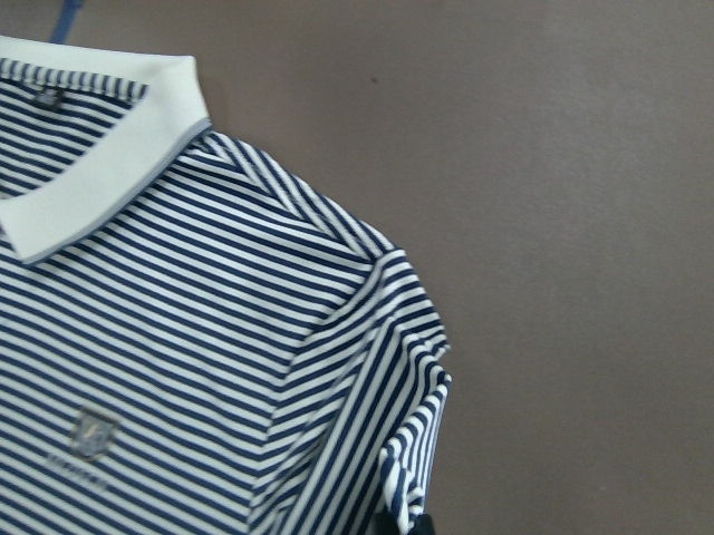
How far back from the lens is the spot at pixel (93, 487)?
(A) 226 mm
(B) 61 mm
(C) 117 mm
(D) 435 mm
A
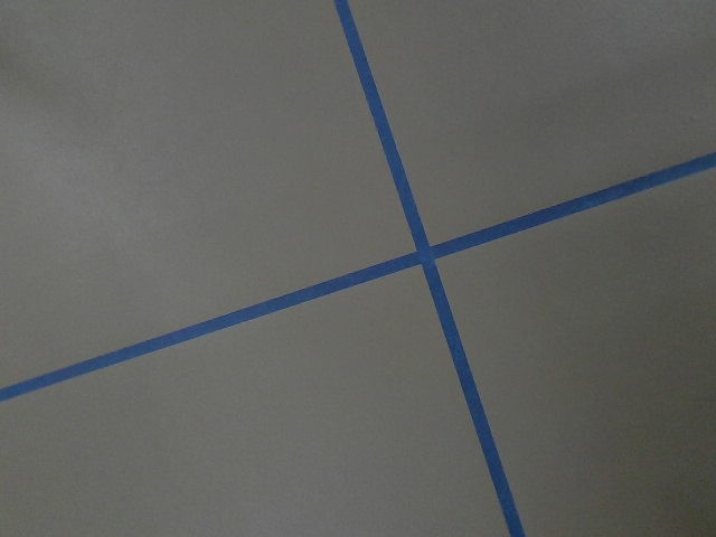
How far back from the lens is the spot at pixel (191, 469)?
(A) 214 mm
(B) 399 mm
B
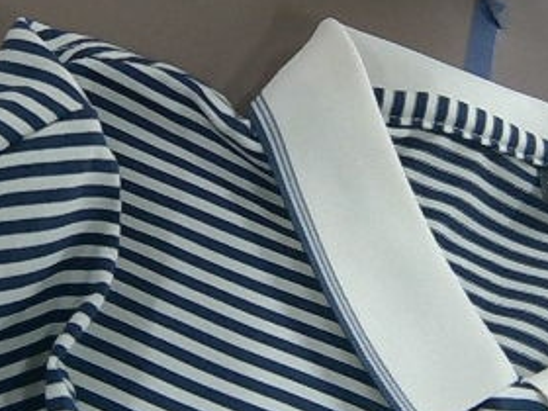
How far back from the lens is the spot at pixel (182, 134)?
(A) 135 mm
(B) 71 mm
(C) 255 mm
C
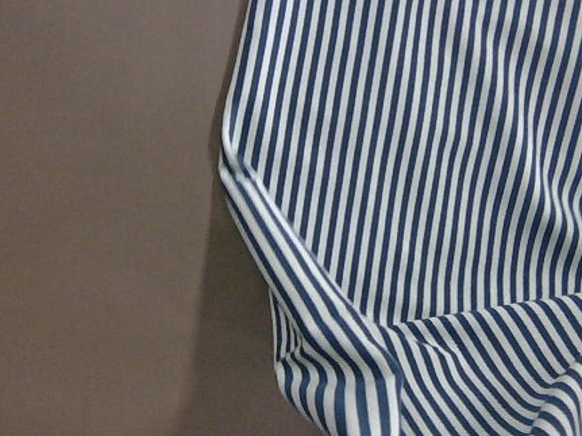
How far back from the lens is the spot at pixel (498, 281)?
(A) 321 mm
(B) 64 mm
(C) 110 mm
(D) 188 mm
A
